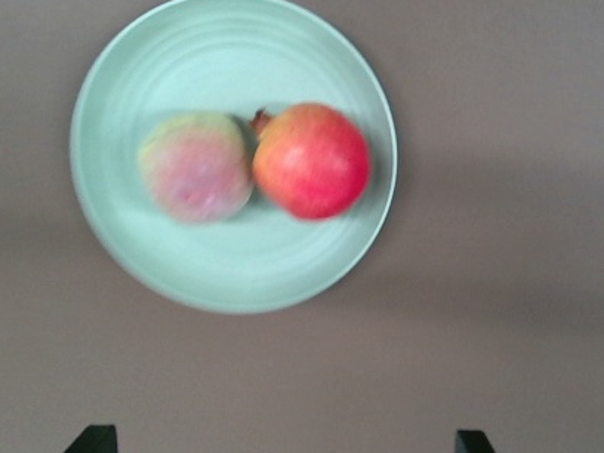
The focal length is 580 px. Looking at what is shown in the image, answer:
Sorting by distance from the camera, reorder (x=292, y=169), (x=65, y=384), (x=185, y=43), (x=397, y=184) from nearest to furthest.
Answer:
(x=292, y=169) < (x=185, y=43) < (x=397, y=184) < (x=65, y=384)

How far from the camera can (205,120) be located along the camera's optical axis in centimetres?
37.1

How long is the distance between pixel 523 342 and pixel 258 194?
248 mm

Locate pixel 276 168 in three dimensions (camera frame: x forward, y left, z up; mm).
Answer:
(358, 16, 36)

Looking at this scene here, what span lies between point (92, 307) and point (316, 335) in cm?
18.2

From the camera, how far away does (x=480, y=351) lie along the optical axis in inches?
18.35

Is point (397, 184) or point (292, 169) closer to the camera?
point (292, 169)

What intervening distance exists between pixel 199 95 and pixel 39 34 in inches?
4.67

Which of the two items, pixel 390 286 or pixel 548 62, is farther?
pixel 390 286

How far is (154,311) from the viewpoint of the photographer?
0.467 metres

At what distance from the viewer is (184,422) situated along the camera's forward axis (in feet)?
1.626

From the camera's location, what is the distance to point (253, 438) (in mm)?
498

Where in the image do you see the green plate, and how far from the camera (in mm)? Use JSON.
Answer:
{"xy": [237, 52], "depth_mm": 400}

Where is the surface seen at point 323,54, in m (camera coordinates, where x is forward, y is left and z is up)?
(0.392, -0.015, 0.118)

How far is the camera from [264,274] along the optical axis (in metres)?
0.445

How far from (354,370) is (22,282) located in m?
0.276

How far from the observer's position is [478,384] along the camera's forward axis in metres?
0.475

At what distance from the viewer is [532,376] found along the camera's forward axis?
1.546ft
